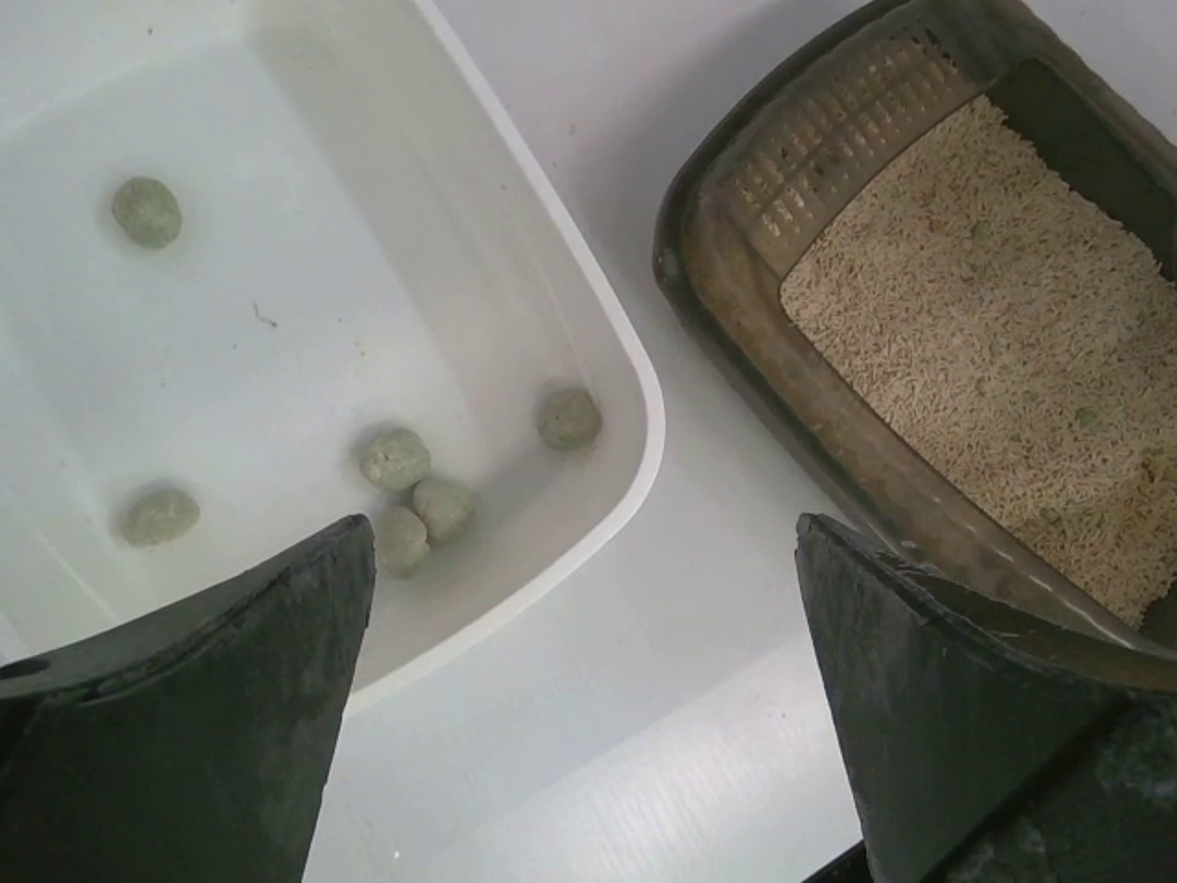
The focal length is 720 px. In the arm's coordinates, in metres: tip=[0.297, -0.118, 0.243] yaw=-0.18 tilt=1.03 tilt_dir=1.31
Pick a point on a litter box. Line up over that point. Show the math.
Litter box: at (377, 265)
Going straight down, the gripper lands at: (531, 543)
Gap right in the image ~ -0.083 m
Gap up in the image ~ 0.147 m
Image right, in the arm's axes = (cos(yaw), sin(yaw)) = (cos(-0.18), sin(-0.18)) = (0.984, -0.179)
Image up, in the arm's axes = (-sin(yaw), cos(yaw)) = (0.179, 0.984)
Move = gap right * image right + gap up * image up = -0.083 * (0.984, -0.179) + 0.147 * (0.179, 0.984) = (-0.055, 0.160) m
Goal = tip + move = (0.297, -0.118) + (-0.055, 0.160) = (0.242, 0.042) m
Length of the move = sqrt((-0.055)**2 + 0.160**2) = 0.169 m
Lined up before moving (within 0.02 m)? 0.169 >= 0.02, so no
